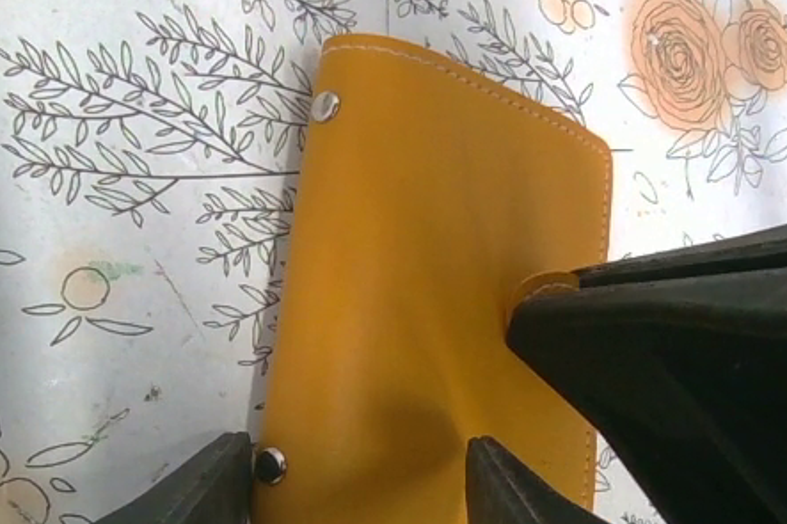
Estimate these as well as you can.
Query: Could you tell me how far to the left or right the card holder located at (421,260) is from the fingers (inches)?
Result: right 0.5
Query: Along the viewing direction, how far away is the card holder located at (421,260) (inches)? Leave out the unit.
Result: 6.3
